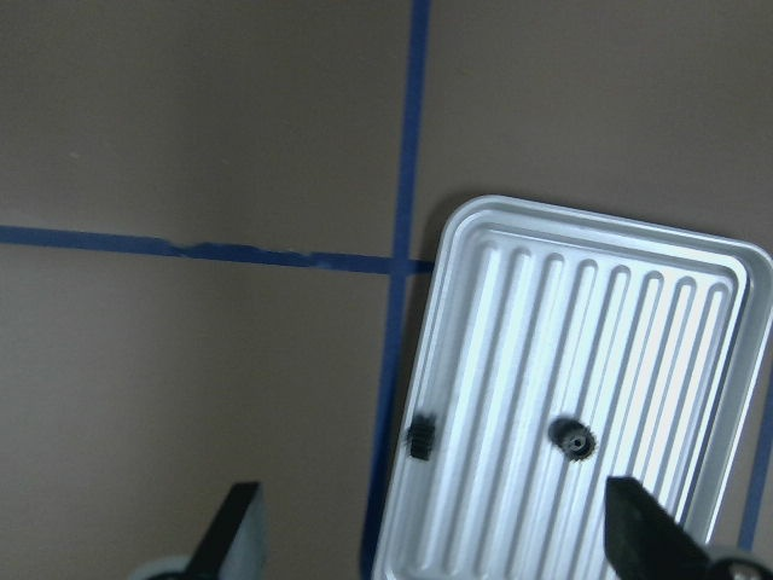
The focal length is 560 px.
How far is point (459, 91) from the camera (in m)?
0.315
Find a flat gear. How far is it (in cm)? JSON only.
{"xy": [570, 439], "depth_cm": 33.2}
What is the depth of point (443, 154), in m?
0.320
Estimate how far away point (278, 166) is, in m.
0.318
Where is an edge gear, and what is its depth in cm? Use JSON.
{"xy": [422, 436], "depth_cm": 32.0}
